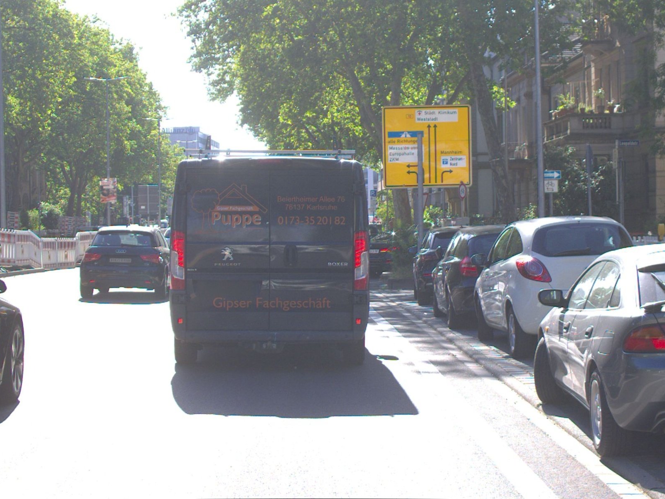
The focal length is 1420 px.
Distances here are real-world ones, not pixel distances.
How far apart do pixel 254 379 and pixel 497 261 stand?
4.46 m

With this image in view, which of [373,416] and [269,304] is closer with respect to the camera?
[373,416]

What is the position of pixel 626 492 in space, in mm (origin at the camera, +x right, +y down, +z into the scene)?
(1703, 1401, 8284)

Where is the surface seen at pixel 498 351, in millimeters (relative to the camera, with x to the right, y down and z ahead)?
(1934, 1181, 16603)

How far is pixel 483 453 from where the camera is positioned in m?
9.58

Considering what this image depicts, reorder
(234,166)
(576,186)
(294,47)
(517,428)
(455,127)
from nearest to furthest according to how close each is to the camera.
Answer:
(517,428) < (234,166) < (576,186) < (455,127) < (294,47)

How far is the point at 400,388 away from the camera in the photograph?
13.2 meters

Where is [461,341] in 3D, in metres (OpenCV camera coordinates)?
(1.65, 1.17, 18.21)

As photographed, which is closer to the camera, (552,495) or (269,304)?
(552,495)

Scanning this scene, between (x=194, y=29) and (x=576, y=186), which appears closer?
(x=576, y=186)

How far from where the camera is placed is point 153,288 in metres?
27.6

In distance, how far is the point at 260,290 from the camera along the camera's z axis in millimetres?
13978

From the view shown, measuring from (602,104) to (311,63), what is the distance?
1731 centimetres

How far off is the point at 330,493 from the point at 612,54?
2063 inches

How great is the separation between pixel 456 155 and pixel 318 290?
40.8 m

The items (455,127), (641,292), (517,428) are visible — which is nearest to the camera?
(641,292)

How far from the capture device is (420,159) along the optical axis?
5435 cm

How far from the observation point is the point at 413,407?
11884mm

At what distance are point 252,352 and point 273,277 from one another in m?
1.22

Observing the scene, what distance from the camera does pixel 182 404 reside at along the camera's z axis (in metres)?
11.9

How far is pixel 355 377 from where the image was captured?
46.3 ft

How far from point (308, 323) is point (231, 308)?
0.78 meters

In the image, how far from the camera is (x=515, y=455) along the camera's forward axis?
953cm
